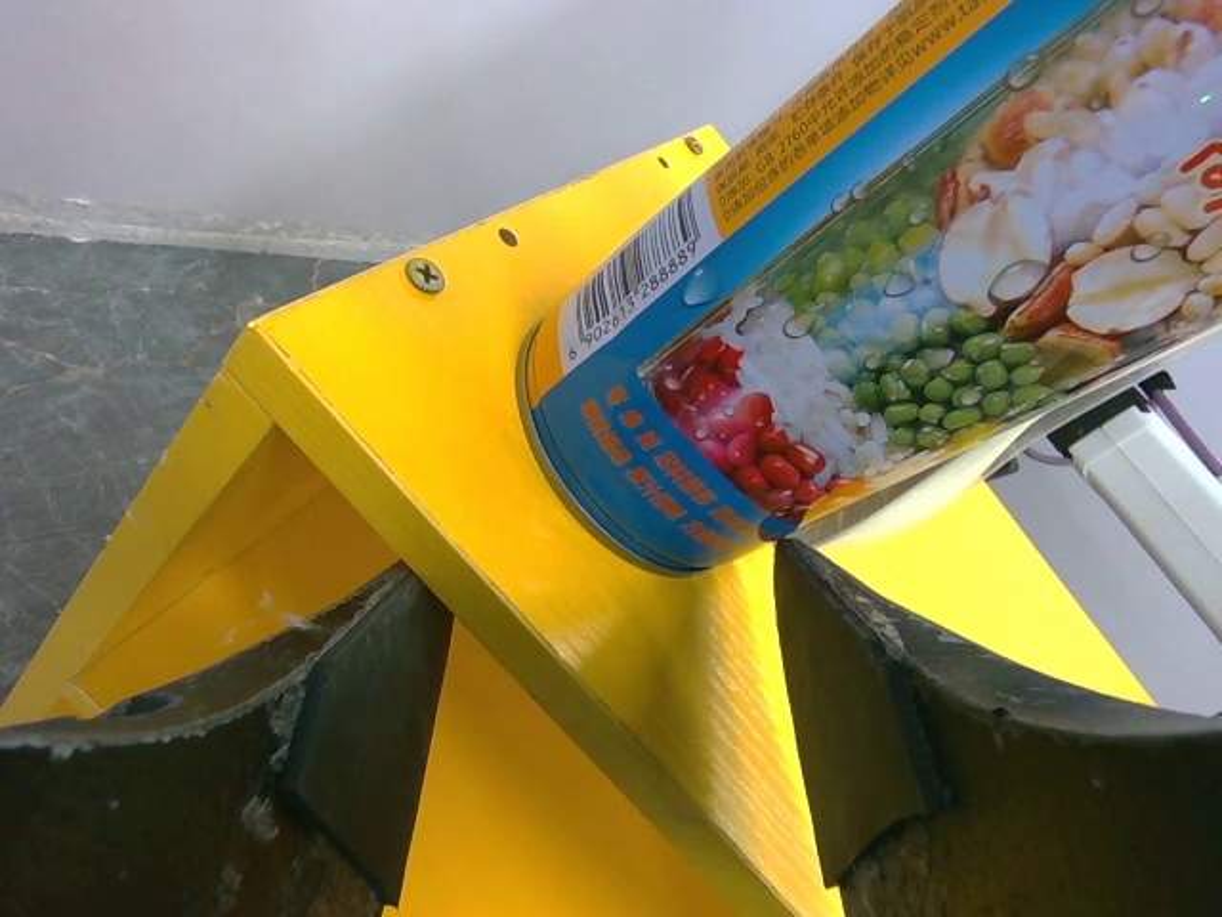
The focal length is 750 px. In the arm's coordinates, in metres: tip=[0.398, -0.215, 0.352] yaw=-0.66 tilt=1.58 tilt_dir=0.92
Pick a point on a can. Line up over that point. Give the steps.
Can: pixel (898, 287)
Where the gripper would land: (611, 553)
Gap right in the image ≈ -0.012 m, after correcting for the viewing angle (in raw pixels, the point is right of the landing spot)
Gap up in the image ≈ -0.002 m
Image right, in the arm's axes = (cos(yaw), sin(yaw)) = (cos(-0.66), sin(-0.66)) = (0.790, -0.613)
Image up, in the arm's axes = (-sin(yaw), cos(yaw)) = (0.613, 0.790)
Move = gap right × image right + gap up × image up = -0.012 × (0.790, -0.613) + (-0.002) × (0.613, 0.790) = (-0.011, 0.006) m
Goal = tip + move = (0.398, -0.215) + (-0.011, 0.006) = (0.387, -0.209) m
Distance to move = √((-0.011)² + 0.006²) = 0.013 m
Lined up already (within 0.02 m)? 0.013 < 0.02, so yes
